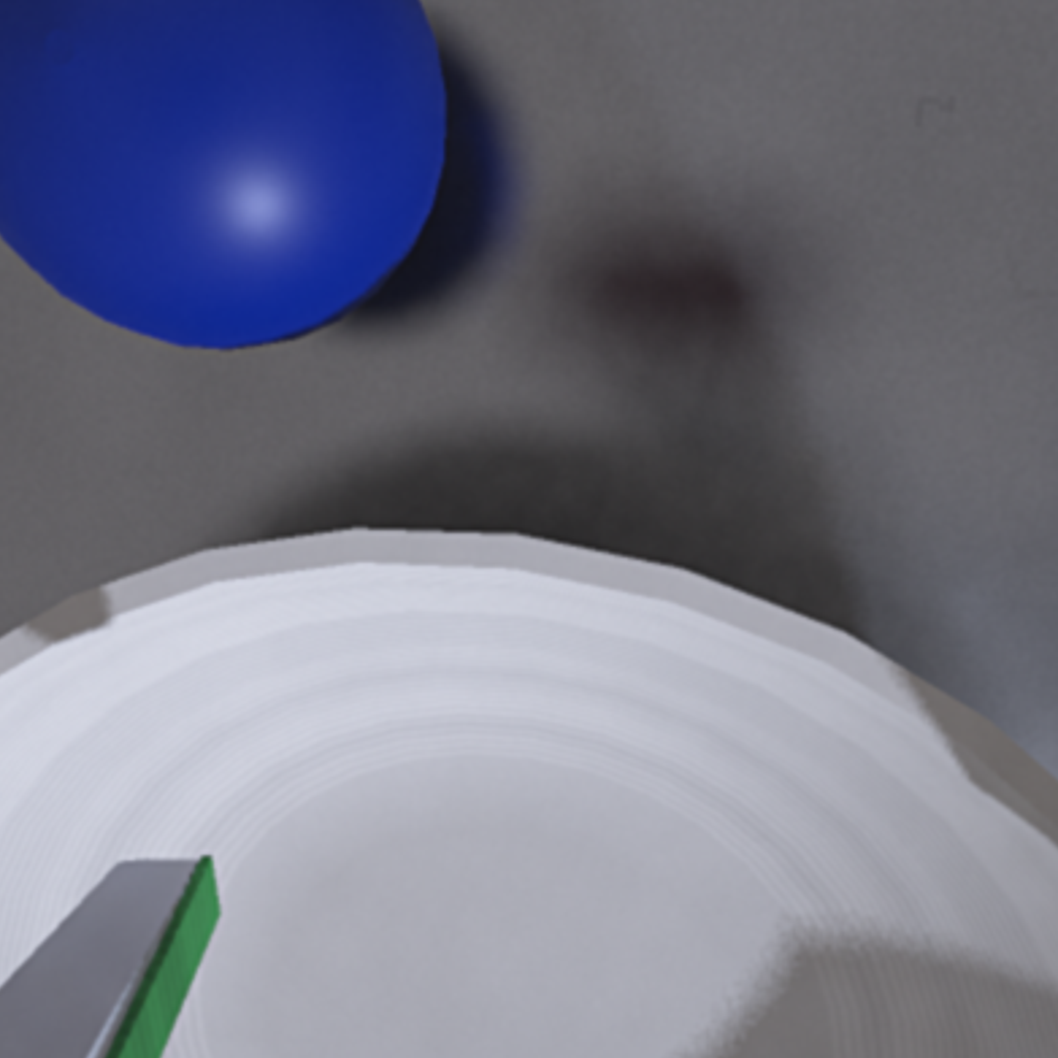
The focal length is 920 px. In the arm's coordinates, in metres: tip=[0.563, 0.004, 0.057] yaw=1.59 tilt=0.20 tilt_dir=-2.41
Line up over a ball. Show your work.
Ball: pixel (188, 101)
Going straight down, the gripper lands at: (652, 730)
Gap right in the picture ~ -0.036 m
Gap up in the picture ~ 0.061 m
Picture right, in the arm's axes = (cos(yaw), sin(yaw)) = (cos(1.59), sin(1.59)) = (-0.019, 1.000)
Picture up, in the arm's axes = (-sin(yaw), cos(yaw)) = (-1.000, -0.019)
Move = gap right * picture right + gap up * picture up = -0.036 * (-0.019, 1.000) + 0.061 * (-1.000, -0.019) = (-0.060, -0.037) m
Target = tip + move = (0.563, 0.004) + (-0.060, -0.037) = (0.503, -0.033) m
Distance to move = sqrt((-0.060)**2 + (-0.037)**2) = 0.070 m
Already lined up (within 0.02 m)? 0.070 >= 0.02, so no
